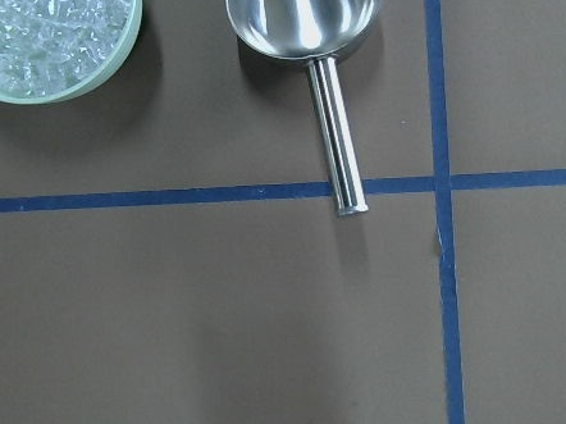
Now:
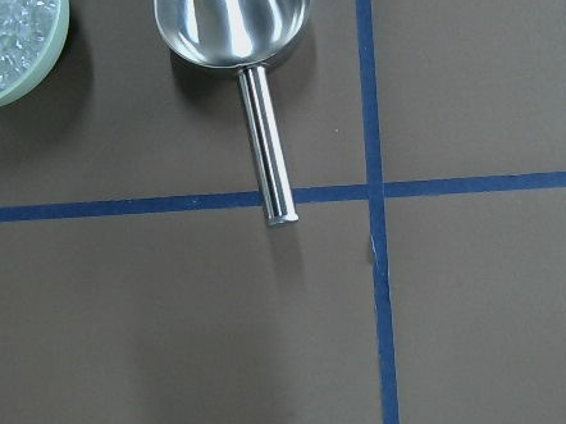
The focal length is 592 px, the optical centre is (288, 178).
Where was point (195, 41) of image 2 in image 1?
[264, 32]
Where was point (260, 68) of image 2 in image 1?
[330, 59]
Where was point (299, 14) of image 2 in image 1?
[368, 5]
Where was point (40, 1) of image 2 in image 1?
out of view
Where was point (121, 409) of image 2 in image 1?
[188, 392]
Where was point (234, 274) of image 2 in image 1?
[300, 263]
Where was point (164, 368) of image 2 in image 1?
[230, 353]
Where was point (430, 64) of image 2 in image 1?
[501, 55]
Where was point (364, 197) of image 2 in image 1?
[430, 189]
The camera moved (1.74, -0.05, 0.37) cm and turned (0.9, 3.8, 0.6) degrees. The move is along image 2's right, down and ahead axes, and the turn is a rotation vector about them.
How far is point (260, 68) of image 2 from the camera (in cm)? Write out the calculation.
Match in image 1: (330, 59)
Lens distortion: small
Corrected for the turn = (330, 59) rotated by (-0.9, -3.8, -0.6) degrees = (289, 69)
Parallax in x = 289 - 260 = 29 px
Pixels from centre = 289 - 288 = 1 px
Depth = (focal length × move right - pixels from centre × move ahead) / parallax = (592 × 1.74 - 1 × 0.37) / 29 = (1030.08 - 0.37) / 29 = 1029.71 / 29 = 35.5 cm
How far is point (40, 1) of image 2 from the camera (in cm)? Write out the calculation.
Match in image 1: out of view, so can't triangulate
Estimated depth ≈ 36.6 cm
